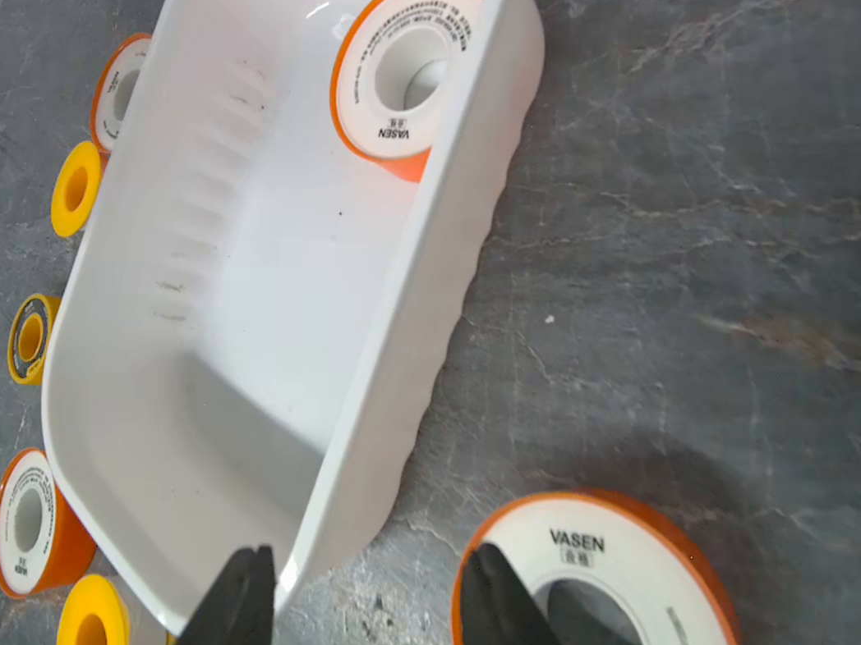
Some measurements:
> Determine whether the orange white-faced spool @ (400, 57) is within 4 in of the end-effector fingertips. (Y/N)
N
